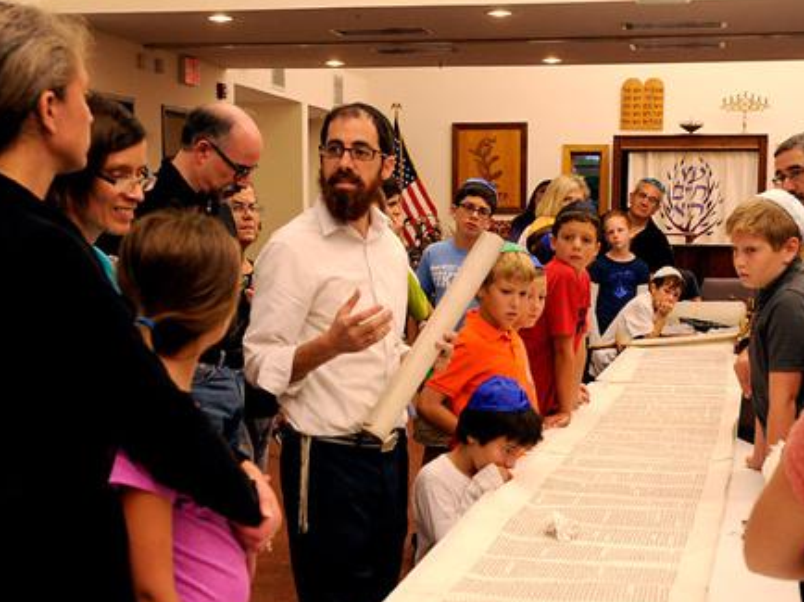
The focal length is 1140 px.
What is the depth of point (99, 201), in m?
2.154
